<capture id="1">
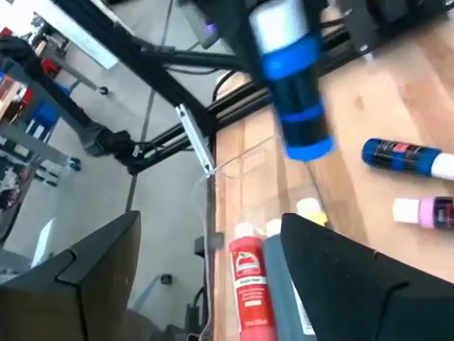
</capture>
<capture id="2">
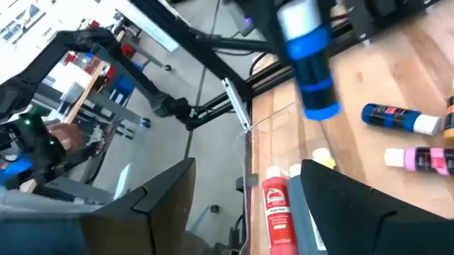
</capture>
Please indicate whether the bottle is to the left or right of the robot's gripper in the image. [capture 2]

Right.

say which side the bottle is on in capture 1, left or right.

Right.

